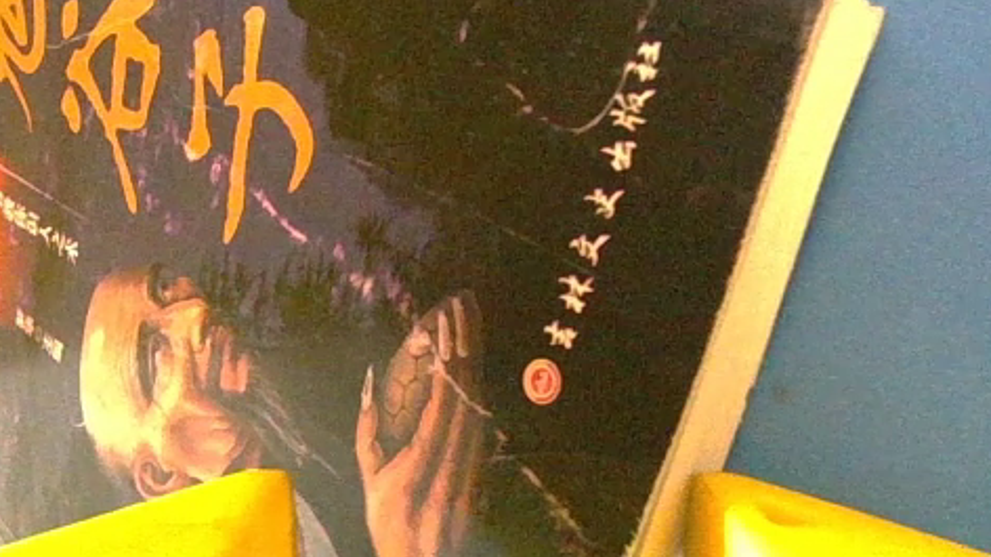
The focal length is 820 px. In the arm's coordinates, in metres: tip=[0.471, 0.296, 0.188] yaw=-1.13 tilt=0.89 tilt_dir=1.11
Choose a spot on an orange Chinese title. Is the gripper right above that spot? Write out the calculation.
Orange Chinese title: at (7, 30)
Where the gripper would land: (496, 509)
Gap right in the image ≈ -0.120 m
Gap up in the image ≈ 0.085 m
Image right, in the arm's axes = (cos(yaw), sin(yaw)) = (cos(-1.13), sin(-1.13)) = (0.427, -0.904)
Image up, in the arm's axes = (-sin(yaw), cos(yaw)) = (0.904, 0.427)
Move = gap right × image right + gap up × image up = -0.120 × (0.427, -0.904) + 0.085 × (0.904, 0.427) = (0.026, 0.145) m
New position = tip + move = (0.471, 0.296) + (0.026, 0.145) = (0.497, 0.441) m
Distance to move = √(0.026² + 0.145²) = 0.147 m
Lined up (within 0.02 m)? 0.147 ≥ 0.02, so no
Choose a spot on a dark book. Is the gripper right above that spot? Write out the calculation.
Dark book: at (404, 202)
Where the gripper would land: (496, 509)
Gap right in the image ≈ -0.013 m
Gap up in the image ≈ 0.037 m
Image right, in the arm's axes = (cos(yaw), sin(yaw)) = (cos(-1.13), sin(-1.13)) = (0.427, -0.904)
Image up, in the arm's axes = (-sin(yaw), cos(yaw)) = (0.904, 0.427)
Move = gap right × image right + gap up × image up = -0.013 × (0.427, -0.904) + 0.037 × (0.904, 0.427) = (0.028, 0.028) m
New position = tip + move = (0.471, 0.296) + (0.028, 0.028) = (0.499, 0.324) m
Distance to move = √(0.028² + 0.028²) = 0.040 m
Lined up (within 0.02 m)? 0.040 ≥ 0.02, so no
